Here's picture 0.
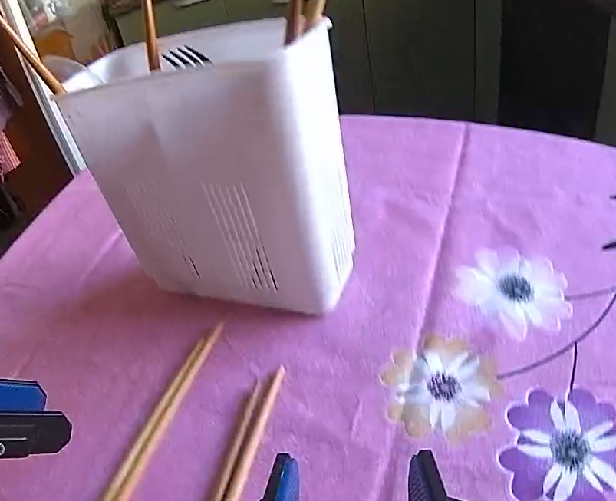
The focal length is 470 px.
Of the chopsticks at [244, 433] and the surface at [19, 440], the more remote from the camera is the chopsticks at [244, 433].
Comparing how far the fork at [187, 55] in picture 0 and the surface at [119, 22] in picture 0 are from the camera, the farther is the surface at [119, 22] in picture 0.
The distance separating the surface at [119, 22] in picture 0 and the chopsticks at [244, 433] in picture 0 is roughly 175 centimeters.
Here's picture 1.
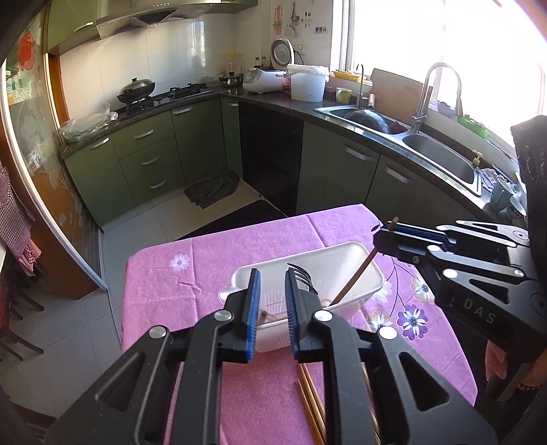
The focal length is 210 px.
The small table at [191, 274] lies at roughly 37 centimeters from the camera.
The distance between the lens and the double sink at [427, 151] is 78 centimeters.
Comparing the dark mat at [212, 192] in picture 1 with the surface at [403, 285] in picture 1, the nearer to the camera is the surface at [403, 285] in picture 1.
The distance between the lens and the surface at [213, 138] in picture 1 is 159 centimeters.
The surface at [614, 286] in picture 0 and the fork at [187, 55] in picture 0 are 29 centimeters apart.
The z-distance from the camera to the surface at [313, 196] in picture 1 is 110 centimeters.
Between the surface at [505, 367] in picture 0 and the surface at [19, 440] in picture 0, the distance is 23 centimeters.
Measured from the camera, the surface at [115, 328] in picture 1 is 86 centimeters away.
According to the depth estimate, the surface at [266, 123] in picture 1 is 111 centimeters from the camera.
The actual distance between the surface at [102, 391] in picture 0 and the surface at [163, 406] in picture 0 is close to 5 centimeters.
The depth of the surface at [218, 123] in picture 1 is 153 centimeters.
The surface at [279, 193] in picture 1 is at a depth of 137 centimeters.
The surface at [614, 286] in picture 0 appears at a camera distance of 25 centimeters.
